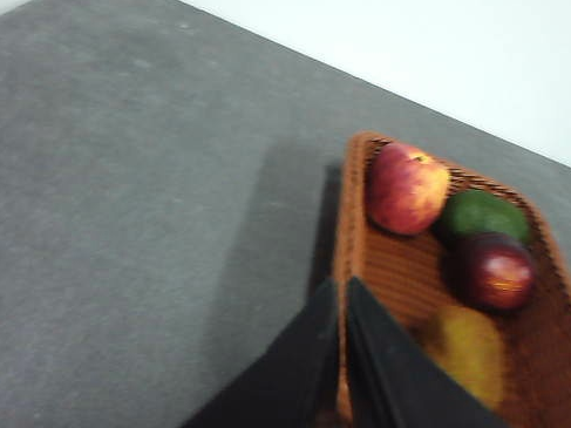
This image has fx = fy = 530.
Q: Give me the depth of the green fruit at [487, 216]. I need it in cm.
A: That's 45.3 centimetres.
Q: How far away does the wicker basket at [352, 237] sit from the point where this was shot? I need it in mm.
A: It's roughly 350 millimetres from the lens.
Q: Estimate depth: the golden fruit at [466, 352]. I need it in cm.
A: It's about 30.9 centimetres away.
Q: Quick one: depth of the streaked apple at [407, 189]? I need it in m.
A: 0.423 metres from the camera.
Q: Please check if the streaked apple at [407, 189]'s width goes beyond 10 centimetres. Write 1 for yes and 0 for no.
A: 0
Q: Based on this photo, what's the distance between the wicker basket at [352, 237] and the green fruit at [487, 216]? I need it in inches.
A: 6.1 inches or so.
